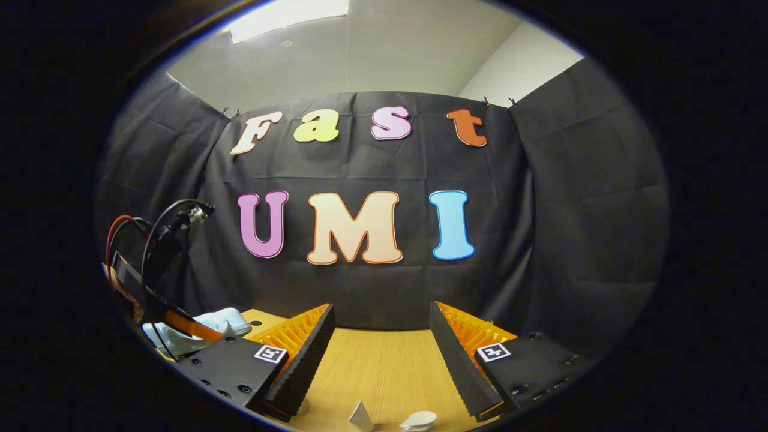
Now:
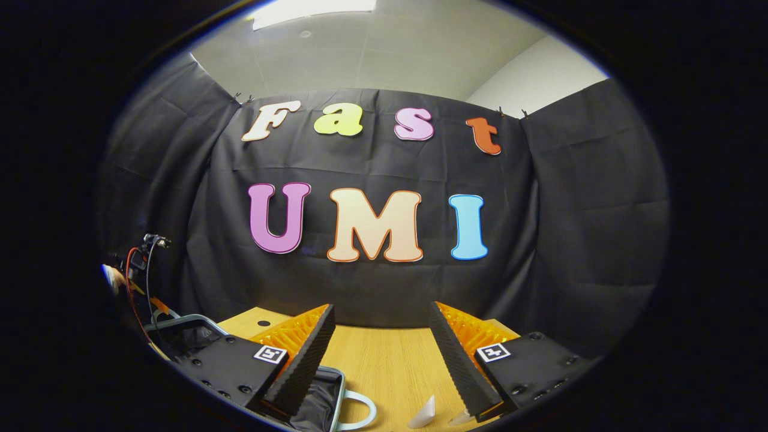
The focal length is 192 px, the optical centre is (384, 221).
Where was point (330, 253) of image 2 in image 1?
[310, 256]
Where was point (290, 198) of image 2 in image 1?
[272, 206]
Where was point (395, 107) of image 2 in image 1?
[372, 107]
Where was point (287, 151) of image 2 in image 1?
[269, 161]
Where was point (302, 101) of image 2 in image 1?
[283, 112]
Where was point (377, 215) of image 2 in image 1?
[353, 217]
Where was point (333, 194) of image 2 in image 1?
[311, 200]
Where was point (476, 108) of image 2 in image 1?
[458, 100]
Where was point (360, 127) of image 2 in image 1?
[336, 132]
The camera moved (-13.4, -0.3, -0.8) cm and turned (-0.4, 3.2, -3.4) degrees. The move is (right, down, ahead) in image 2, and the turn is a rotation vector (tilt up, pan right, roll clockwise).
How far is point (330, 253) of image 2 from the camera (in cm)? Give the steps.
Same point in image 1: (310, 256)
Lens distortion: too large to triangulate
Depth by eye ≈ 71.2 cm
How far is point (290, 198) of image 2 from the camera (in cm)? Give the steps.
Same point in image 1: (272, 206)
Lens distortion: too large to triangulate
Depth by eye ≈ 71.0 cm
